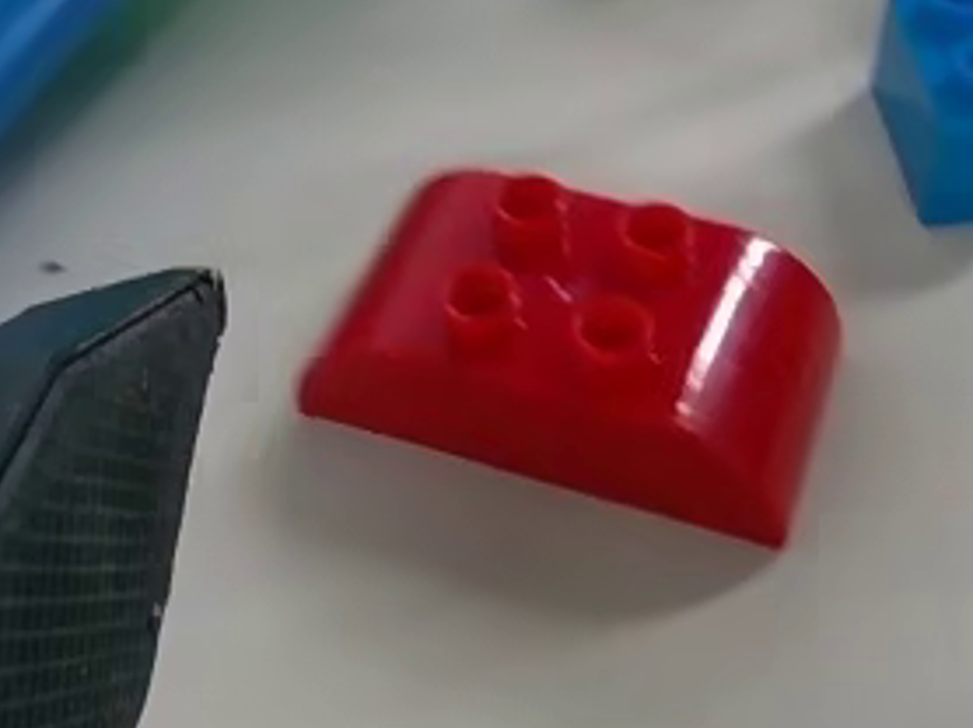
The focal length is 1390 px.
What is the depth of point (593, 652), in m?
0.140
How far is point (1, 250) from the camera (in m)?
0.182
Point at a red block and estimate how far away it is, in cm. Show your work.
Location: (579, 348)
Opposite edges: (367, 275), (821, 405)
Size in the image = √((821 - 367)² + (405 - 275)²) = 472 px
Physical size ≈ 5.6 cm
Distance from the camera = focal length · physical size / size in the image = 1390 · 5.6 / 472 = 16.5 cm
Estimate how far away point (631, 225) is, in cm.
16.1
